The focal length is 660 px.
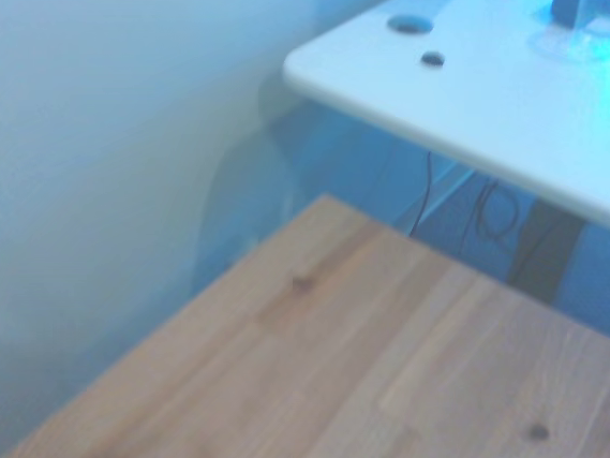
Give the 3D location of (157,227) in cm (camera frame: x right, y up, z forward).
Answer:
(-21.5, 0.2, 95.6)

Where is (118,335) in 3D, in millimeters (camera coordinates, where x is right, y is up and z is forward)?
(-278, -159, 980)

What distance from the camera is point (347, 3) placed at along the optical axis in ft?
3.647

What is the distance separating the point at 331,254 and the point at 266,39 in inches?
18.42

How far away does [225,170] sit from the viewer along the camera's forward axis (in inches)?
40.62

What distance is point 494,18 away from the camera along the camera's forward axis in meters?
1.019

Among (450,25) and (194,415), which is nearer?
(194,415)

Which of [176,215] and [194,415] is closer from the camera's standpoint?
[194,415]

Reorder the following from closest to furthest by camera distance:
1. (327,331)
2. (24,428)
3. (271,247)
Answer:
(327,331) → (271,247) → (24,428)

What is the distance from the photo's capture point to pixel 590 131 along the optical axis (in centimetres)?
79.3

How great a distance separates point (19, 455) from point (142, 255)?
503 millimetres

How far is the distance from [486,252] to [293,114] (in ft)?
2.809

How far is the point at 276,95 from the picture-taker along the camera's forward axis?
106.1cm

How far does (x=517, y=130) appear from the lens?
0.787 metres

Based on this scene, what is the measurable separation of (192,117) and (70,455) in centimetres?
55.5

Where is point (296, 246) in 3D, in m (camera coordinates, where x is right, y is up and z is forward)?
(-0.008, -0.017, 0.647)

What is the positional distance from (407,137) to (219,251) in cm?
43.9

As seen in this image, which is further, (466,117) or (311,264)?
(466,117)

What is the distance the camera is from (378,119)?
80.7cm

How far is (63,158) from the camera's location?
772 mm

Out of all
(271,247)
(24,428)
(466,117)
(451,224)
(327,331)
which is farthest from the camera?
(451,224)

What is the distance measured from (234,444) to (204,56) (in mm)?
575

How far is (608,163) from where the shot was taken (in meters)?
0.743
